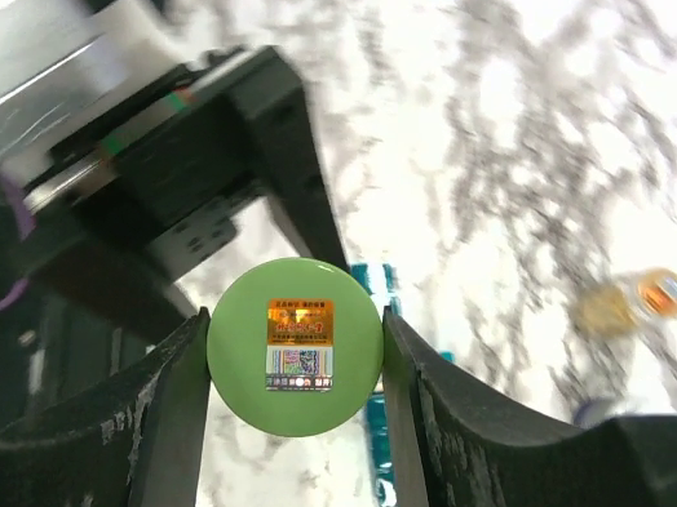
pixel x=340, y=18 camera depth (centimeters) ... 56
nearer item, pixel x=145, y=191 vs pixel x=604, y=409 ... pixel x=145, y=191
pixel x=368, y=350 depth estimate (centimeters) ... 14
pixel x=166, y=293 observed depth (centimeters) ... 17
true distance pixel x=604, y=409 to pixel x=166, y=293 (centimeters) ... 36
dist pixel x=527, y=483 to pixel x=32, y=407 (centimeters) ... 49
